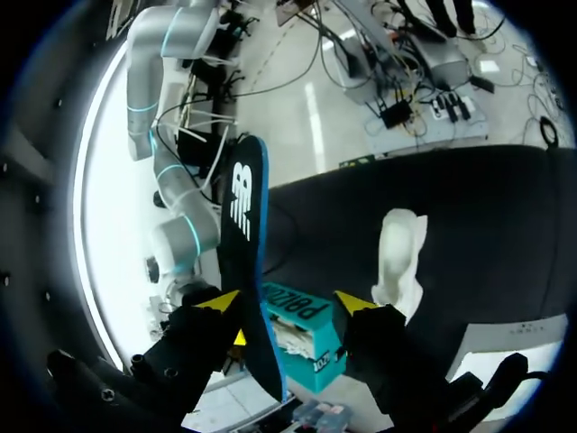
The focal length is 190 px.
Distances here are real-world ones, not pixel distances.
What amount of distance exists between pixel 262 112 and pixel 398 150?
1.70 metres

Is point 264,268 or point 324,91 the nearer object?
point 264,268

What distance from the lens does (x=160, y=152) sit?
16.24 inches

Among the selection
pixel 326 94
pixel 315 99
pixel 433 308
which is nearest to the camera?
pixel 433 308

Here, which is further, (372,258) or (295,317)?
(295,317)

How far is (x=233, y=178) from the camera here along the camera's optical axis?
14.6 centimetres

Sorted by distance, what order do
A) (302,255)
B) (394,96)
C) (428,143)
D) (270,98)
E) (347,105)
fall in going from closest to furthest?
(302,255)
(428,143)
(394,96)
(347,105)
(270,98)

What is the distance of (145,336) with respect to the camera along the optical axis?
2.04m

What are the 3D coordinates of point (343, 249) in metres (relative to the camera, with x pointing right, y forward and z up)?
(0.147, 0.509, -0.076)

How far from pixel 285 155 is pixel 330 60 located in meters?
1.04

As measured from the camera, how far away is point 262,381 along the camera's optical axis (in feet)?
0.49

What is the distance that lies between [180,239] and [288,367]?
0.59 metres

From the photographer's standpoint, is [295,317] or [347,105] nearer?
[295,317]

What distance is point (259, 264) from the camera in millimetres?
123

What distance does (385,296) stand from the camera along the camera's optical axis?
0.29 metres

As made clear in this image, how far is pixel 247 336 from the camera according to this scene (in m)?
0.15

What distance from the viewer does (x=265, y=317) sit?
123mm

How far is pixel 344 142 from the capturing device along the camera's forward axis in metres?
1.26

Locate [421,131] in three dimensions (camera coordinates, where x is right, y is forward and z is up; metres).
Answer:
(0.724, 0.773, 0.500)

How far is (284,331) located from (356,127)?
129.4 centimetres

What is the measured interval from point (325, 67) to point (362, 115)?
2.401 feet

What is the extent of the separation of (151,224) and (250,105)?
2262mm

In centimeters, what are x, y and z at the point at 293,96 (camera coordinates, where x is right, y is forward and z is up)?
(3.7, 159.9, 125.6)
